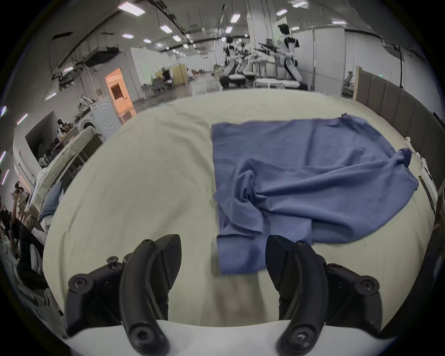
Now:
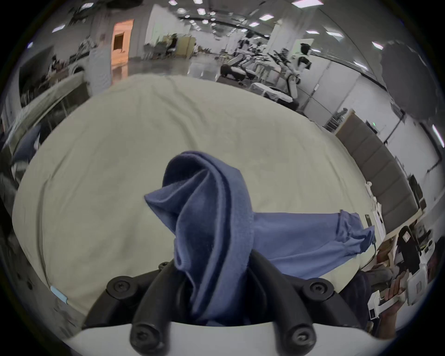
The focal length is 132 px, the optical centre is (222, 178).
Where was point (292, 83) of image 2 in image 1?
[292, 67]
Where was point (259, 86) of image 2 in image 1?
[261, 81]
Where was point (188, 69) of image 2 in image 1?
[192, 93]
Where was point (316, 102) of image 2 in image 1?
[322, 77]
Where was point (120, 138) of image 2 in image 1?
[126, 176]
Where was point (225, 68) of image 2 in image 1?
[224, 79]
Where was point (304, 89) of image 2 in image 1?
[305, 69]
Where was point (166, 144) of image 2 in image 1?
[172, 168]
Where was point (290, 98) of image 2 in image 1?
[296, 82]
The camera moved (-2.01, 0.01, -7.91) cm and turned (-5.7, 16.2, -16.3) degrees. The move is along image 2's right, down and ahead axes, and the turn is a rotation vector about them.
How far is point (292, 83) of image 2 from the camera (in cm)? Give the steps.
In image 1: (292, 67)
Lens distortion: too large to triangulate
Depth by eye ≈ 187.8 cm
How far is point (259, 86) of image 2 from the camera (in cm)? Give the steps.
In image 1: (261, 81)
Lens distortion: too large to triangulate
Depth by eye ≈ 126.5 cm
